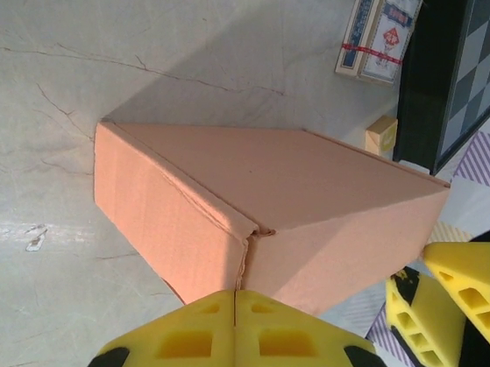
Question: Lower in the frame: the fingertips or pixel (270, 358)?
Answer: Pixel (270, 358)

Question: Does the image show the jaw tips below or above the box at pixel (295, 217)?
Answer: Below

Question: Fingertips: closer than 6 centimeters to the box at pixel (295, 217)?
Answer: Yes

